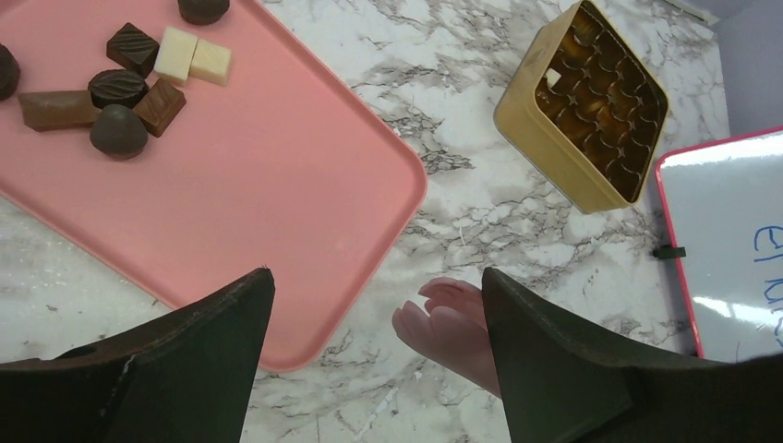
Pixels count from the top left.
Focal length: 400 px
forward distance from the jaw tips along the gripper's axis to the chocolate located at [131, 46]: 18.8 centimeters
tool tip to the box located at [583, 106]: 39.8 centimeters
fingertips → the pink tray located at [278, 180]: 19.8 centimeters
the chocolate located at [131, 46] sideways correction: left: 17.2 centimeters
